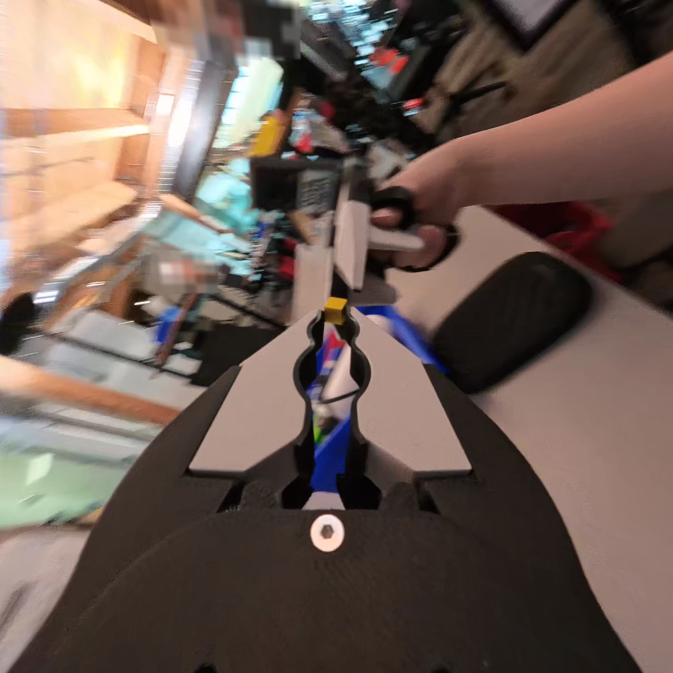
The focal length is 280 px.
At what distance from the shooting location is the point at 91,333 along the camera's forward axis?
4988mm

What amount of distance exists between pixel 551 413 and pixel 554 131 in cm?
23.9

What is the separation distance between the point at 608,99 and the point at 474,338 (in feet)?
0.74

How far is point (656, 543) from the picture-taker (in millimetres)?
184

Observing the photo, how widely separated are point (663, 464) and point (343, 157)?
286.3cm

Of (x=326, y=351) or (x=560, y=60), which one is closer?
(x=326, y=351)

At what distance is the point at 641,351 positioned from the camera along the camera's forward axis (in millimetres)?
228

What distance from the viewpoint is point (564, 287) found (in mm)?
281

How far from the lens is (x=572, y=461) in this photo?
0.776ft

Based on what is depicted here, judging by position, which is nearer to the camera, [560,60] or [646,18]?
[646,18]

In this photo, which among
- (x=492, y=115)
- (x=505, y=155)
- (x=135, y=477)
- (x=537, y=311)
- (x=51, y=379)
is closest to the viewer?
(x=135, y=477)

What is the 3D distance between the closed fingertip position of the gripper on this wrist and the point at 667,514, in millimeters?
255

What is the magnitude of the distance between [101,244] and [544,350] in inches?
224.08

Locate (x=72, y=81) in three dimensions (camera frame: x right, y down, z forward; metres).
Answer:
(-3.216, -3.097, 3.434)

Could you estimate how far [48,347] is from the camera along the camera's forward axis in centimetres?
439.6

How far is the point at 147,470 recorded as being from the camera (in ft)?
0.21

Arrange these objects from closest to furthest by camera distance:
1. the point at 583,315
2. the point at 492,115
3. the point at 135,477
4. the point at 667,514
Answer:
1. the point at 135,477
2. the point at 667,514
3. the point at 583,315
4. the point at 492,115

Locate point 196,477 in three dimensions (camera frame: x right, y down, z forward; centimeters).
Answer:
(-3.2, 3.2, 6.3)

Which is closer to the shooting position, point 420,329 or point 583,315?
point 583,315

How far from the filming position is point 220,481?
0.06m

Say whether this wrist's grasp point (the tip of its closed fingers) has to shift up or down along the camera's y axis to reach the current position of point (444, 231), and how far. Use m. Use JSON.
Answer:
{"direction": "up", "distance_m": 0.073}

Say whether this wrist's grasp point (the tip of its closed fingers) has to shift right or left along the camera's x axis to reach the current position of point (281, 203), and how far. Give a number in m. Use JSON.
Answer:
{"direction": "left", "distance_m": 0.051}

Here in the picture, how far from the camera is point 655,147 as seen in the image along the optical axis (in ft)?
0.67

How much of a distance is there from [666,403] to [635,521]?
8.6 centimetres

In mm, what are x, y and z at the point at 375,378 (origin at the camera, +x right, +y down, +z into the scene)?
(12, 13, 89)

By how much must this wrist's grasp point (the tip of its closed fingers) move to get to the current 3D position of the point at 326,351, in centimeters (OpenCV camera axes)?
(-1.8, 4.3, 38.7)

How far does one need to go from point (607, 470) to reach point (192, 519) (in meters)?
0.29
